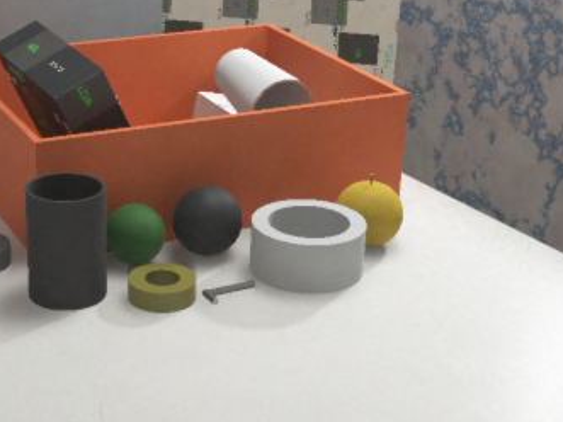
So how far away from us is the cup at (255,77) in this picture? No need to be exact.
roughly 1.3 m
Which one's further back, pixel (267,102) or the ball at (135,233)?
pixel (267,102)
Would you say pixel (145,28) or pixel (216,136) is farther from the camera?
pixel (145,28)
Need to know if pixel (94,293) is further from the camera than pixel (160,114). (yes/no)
no
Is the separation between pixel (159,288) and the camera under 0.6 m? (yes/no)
no
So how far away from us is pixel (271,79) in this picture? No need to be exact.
roughly 1.3 m
